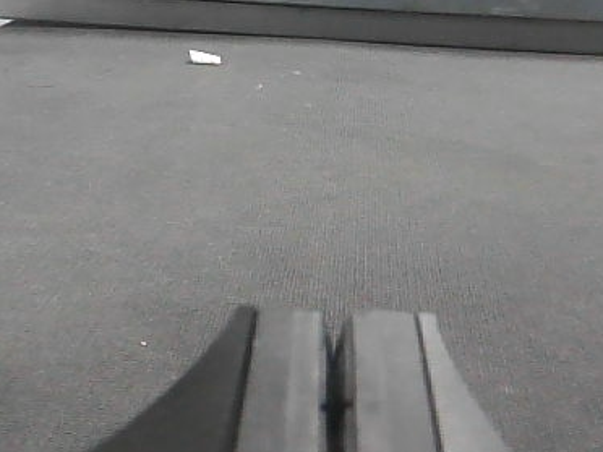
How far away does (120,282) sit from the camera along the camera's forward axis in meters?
0.42

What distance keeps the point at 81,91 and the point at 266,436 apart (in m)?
0.70

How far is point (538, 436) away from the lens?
323mm

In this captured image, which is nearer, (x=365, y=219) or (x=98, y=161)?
(x=365, y=219)

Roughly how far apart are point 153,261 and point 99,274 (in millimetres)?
30

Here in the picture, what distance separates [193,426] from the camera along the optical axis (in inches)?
3.38

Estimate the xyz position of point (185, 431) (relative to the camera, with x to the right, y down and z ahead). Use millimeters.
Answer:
(-12, 22, 85)

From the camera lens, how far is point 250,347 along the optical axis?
10.4 centimetres

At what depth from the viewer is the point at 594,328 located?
1.309 ft

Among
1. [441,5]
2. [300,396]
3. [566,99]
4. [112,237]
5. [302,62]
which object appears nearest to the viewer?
[300,396]

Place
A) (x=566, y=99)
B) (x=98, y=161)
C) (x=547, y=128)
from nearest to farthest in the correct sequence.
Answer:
(x=98, y=161)
(x=547, y=128)
(x=566, y=99)

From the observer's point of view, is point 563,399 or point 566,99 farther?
point 566,99

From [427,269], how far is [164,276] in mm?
144

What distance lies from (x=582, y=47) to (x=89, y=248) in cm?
71.2

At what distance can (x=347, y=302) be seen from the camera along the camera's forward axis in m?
0.41

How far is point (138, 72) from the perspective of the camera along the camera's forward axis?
80.3 centimetres

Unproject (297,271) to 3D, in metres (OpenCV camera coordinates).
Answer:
(-0.002, 0.025, 0.438)

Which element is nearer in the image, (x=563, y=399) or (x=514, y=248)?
(x=563, y=399)

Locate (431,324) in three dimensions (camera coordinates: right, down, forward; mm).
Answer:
(18, 14, 112)

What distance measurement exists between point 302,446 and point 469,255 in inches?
15.45

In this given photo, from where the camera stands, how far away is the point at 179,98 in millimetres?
730

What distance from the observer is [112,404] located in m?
0.33

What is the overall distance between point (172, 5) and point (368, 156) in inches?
18.04
